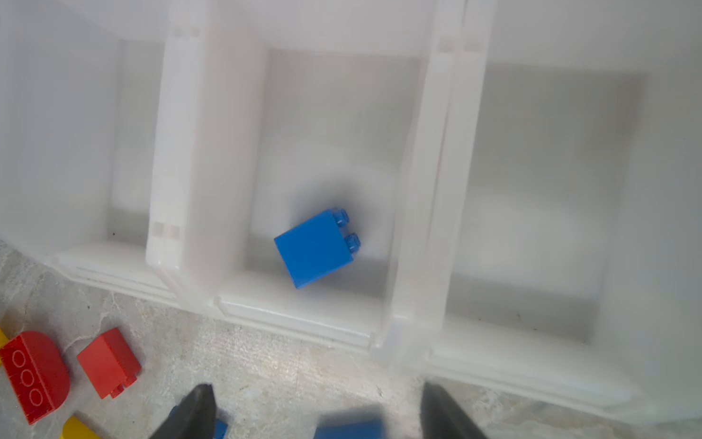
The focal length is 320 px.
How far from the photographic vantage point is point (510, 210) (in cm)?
20.2

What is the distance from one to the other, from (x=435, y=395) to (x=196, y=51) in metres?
0.157

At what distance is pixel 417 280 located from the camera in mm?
133

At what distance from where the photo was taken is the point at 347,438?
20.9 centimetres

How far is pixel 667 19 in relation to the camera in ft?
0.470

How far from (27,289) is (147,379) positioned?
13.7cm

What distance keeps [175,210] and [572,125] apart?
0.220 m

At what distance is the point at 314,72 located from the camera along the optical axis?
8.28 inches

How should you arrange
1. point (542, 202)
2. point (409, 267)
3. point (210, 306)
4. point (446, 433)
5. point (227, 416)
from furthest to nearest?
1. point (227, 416)
2. point (542, 202)
3. point (210, 306)
4. point (409, 267)
5. point (446, 433)

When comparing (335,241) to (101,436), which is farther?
(101,436)

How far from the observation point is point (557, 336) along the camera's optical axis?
0.665 feet

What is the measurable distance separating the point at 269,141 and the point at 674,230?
0.217 metres

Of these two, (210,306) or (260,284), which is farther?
(260,284)

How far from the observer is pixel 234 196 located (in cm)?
18.8

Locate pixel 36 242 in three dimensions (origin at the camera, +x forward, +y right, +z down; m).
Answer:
(0.180, -0.198, 0.013)

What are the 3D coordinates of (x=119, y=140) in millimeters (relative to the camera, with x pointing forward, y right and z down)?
(231, -181, -58)

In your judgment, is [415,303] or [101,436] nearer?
[415,303]

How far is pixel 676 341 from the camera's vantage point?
15.3cm

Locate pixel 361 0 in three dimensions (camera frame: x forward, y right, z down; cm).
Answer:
(14.8, 0.4, -9.5)

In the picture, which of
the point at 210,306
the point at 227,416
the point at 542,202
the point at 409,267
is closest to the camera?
the point at 409,267

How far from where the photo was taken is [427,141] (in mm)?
131

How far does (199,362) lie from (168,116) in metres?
0.178

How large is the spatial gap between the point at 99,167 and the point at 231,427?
0.209 meters
